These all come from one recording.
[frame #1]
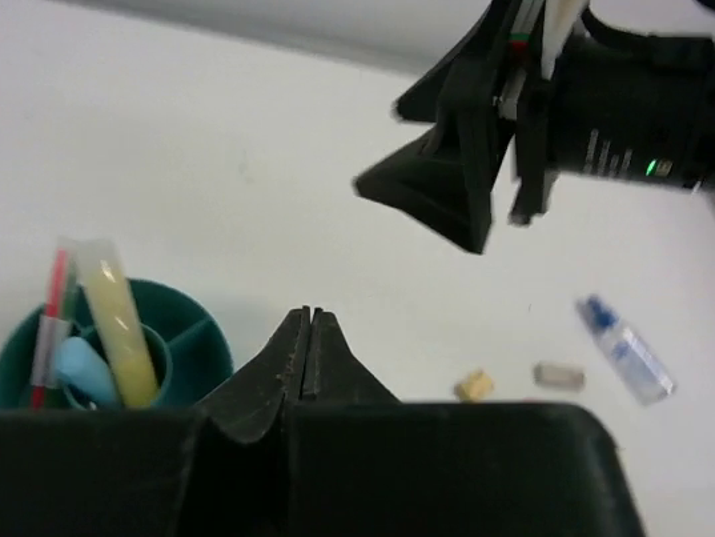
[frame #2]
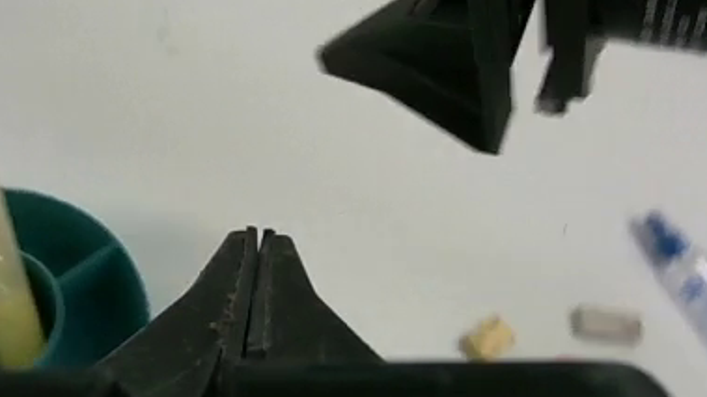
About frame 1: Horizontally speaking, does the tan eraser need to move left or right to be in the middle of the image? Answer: Left
